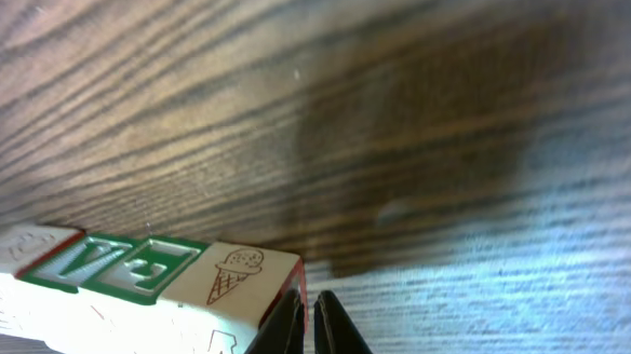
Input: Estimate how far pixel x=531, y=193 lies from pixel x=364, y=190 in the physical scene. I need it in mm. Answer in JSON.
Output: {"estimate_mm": 37}
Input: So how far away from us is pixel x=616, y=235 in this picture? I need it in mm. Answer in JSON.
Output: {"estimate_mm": 77}
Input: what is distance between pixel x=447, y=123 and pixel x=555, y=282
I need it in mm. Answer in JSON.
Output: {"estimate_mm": 47}
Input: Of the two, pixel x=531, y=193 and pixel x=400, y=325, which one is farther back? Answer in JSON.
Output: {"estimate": "pixel x=400, y=325"}
